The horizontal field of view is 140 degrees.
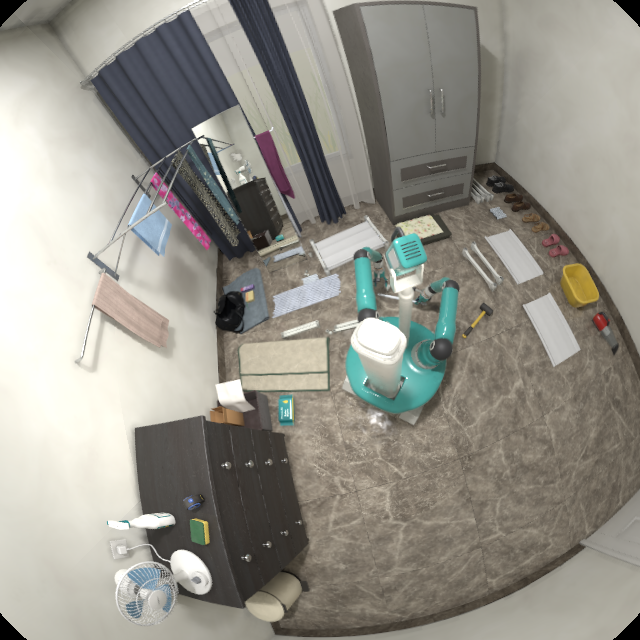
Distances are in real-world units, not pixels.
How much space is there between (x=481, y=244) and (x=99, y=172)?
2882 mm

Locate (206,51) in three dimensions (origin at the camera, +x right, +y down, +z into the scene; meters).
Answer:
(-0.698, -1.650, 0.880)

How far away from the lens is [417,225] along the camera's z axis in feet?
6.793

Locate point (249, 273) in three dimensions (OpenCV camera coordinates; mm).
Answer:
(-668, -440, 2391)

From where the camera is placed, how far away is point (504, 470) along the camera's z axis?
1149 mm

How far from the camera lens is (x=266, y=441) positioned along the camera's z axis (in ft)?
4.343

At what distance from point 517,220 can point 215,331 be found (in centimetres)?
296.6

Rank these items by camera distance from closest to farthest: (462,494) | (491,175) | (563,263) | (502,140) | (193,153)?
(462,494), (193,153), (563,263), (502,140), (491,175)

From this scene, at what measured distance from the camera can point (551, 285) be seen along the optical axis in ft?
5.048

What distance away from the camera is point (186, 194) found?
1808 mm

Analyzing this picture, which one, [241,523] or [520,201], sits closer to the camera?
[241,523]

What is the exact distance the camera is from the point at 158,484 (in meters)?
0.788

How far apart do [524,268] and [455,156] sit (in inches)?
42.31

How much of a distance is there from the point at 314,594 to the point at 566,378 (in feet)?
7.495

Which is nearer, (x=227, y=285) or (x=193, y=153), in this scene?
(x=193, y=153)

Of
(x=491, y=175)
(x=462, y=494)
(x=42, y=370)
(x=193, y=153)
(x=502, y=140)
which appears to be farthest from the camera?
(x=491, y=175)

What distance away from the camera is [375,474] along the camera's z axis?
1389 mm

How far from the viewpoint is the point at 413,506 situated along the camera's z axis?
1230mm

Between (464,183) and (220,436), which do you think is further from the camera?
(464,183)

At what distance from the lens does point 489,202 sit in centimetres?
205.5

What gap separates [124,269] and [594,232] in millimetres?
3422

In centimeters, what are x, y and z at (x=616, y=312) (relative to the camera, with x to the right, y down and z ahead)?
(248.1, -6.3, 115.9)

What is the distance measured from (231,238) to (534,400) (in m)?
2.496
